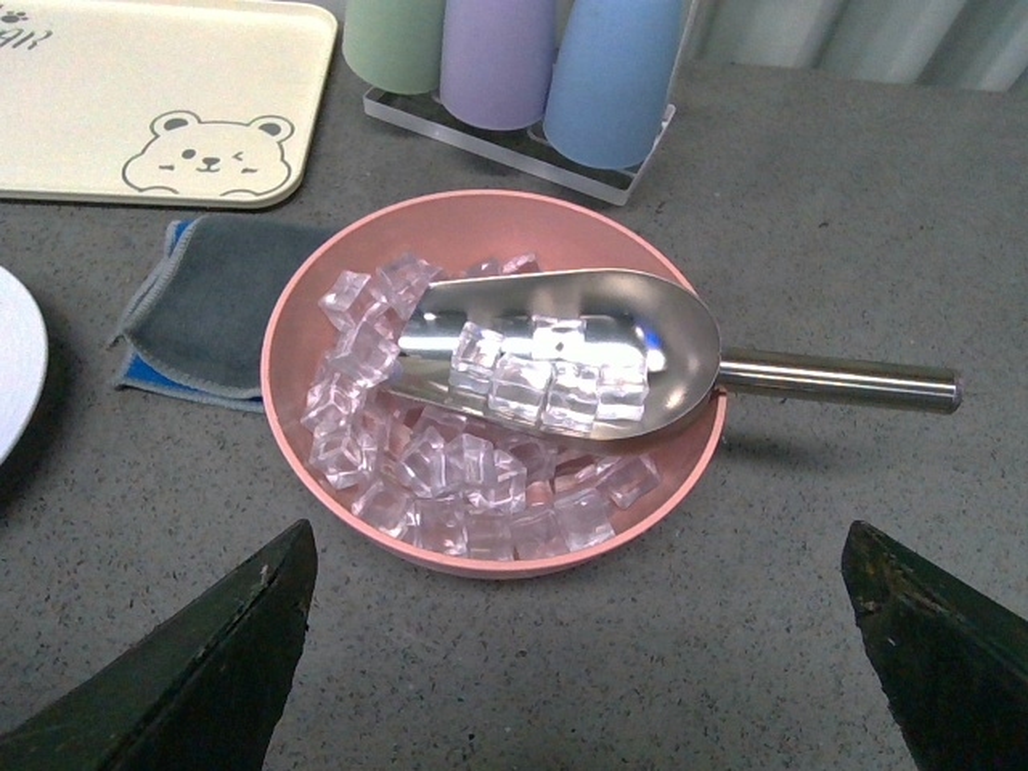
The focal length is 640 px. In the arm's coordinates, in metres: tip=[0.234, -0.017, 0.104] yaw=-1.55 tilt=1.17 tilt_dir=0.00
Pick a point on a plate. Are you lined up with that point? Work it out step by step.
Plate: at (23, 338)
Spot straight below the gripper: (499, 748)
Gap right in the picture ≈ -0.255 m
Gap up in the picture ≈ 0.175 m
Picture right, in the arm's axes = (cos(yaw), sin(yaw)) = (cos(-1.55), sin(-1.55)) = (0.021, -1.000)
Picture up, in the arm's axes = (-sin(yaw), cos(yaw)) = (1.000, 0.021)
Move = gap right × picture right + gap up × picture up = -0.255 × (0.021, -1.000) + 0.175 × (1.000, 0.021) = (0.170, 0.259) m
Goal = tip + move = (0.234, -0.017) + (0.170, 0.259) = (0.404, 0.242) m
Length of the move = √(0.170² + 0.259²) = 0.310 m
Lined up (within 0.02 m)? 0.310 ≥ 0.02, so no
